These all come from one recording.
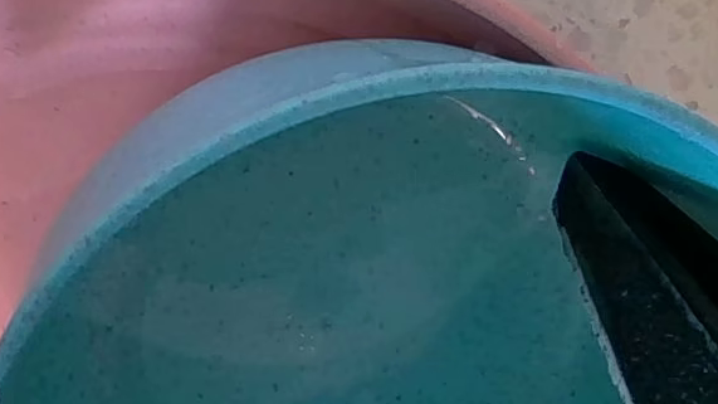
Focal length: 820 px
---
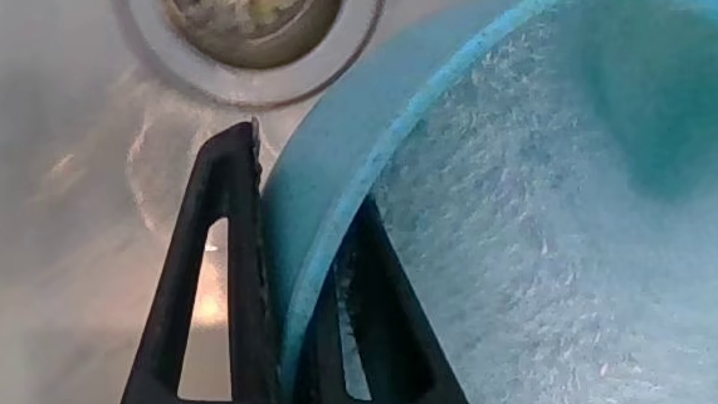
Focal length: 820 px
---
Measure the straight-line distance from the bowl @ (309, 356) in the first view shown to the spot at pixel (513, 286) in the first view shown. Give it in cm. 3.9 centimeters
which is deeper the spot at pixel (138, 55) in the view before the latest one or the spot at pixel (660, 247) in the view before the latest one The spot at pixel (138, 55) in the view before the latest one
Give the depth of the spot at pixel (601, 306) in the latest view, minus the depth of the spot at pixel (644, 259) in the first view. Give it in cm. 5.9 centimeters
